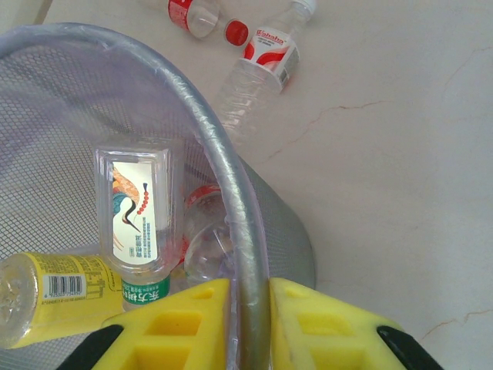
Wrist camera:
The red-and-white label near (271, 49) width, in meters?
0.065
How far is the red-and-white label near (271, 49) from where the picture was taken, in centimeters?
35.7
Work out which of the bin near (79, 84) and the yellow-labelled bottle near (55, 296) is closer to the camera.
bin
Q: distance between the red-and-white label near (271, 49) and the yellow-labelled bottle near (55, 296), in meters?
0.325
